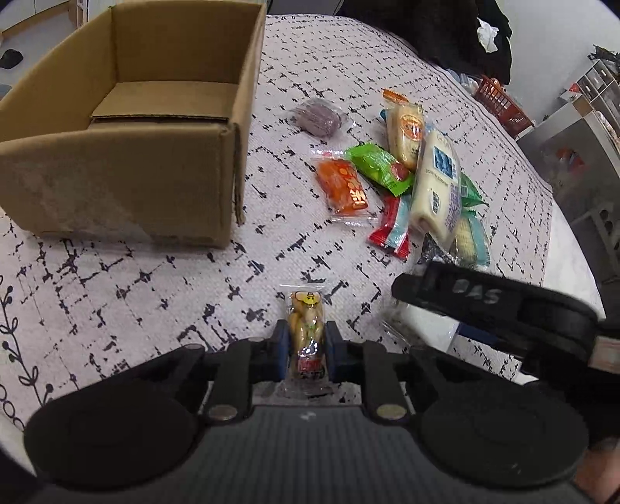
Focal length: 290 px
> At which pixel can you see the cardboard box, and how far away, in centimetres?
(128, 155), 9 centimetres
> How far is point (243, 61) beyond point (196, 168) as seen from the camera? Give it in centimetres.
12 centimetres.
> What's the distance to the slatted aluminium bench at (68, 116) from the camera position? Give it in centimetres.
No slatted aluminium bench visible.
